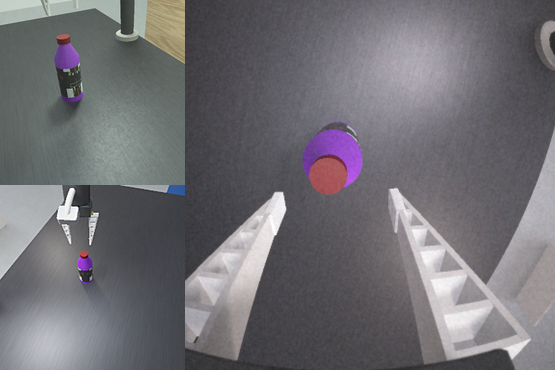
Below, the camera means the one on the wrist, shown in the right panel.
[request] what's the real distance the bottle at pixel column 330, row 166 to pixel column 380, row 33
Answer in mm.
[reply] The distance is about 230 millimetres.
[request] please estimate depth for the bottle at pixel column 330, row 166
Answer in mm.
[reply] Close to 190 millimetres.
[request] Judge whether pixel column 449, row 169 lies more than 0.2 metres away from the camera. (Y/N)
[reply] Y
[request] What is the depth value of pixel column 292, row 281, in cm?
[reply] It's roughly 42 centimetres from the lens.
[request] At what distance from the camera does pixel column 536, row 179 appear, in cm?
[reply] About 39 centimetres from the camera.
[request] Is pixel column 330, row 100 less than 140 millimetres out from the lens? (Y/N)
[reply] N
